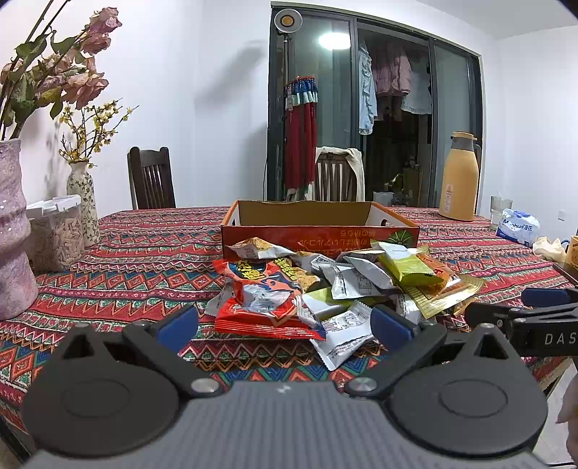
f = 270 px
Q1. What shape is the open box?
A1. The open box is rectangular.

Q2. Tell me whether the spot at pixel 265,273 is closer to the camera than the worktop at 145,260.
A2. yes

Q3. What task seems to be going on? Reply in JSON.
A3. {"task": "sorting or packing snack packets into a box"}

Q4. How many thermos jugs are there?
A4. Just one

